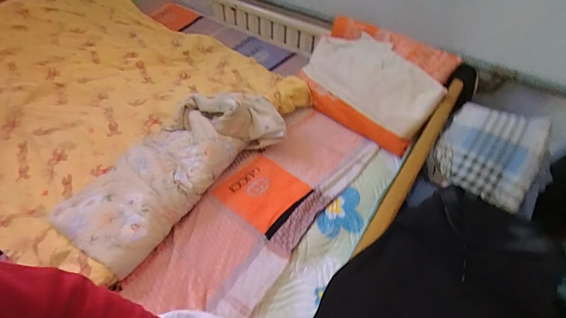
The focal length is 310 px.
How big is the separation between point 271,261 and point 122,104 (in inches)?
32.11

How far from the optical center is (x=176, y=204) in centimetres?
85.4

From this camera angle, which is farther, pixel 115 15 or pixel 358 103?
pixel 115 15

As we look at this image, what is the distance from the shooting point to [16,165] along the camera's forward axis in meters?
1.019

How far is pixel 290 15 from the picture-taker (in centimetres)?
142.0

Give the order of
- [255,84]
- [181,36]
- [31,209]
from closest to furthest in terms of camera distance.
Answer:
[31,209] → [255,84] → [181,36]

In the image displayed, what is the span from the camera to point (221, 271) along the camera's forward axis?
80.7 cm

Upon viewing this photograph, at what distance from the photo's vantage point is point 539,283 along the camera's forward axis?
52.3 centimetres

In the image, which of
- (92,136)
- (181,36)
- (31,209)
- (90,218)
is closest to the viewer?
(90,218)

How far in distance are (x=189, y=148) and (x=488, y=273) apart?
0.835m

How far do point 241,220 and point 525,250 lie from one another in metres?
0.662

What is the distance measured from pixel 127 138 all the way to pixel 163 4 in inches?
44.80

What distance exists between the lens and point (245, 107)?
1.083 meters

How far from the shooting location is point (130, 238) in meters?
0.789

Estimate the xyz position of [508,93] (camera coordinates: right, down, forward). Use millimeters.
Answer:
(868, -251, 1191)

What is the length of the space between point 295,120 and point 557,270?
2.914 ft

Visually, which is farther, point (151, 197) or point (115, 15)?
point (115, 15)

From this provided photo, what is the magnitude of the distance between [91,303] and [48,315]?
0.139 ft

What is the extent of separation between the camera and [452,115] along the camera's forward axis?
3.359 feet

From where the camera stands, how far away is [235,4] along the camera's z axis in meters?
1.600

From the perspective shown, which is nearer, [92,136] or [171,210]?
[171,210]

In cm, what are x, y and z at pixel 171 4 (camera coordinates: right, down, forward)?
(-66.2, -91.4, 182.7)

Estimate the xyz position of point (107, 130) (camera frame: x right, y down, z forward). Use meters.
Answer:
(-0.625, -0.102, 1.099)
